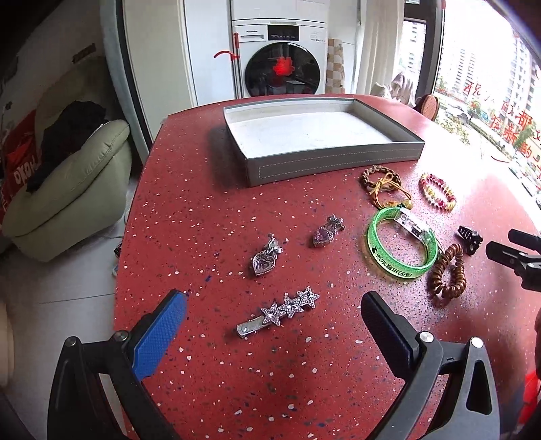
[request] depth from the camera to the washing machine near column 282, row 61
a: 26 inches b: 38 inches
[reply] b: 38 inches
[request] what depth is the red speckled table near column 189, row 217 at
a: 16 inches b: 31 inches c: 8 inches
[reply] c: 8 inches
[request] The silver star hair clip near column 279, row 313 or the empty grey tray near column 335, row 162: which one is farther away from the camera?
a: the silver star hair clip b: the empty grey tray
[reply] b: the empty grey tray
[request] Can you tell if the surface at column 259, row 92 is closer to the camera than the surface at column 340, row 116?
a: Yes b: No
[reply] b: No
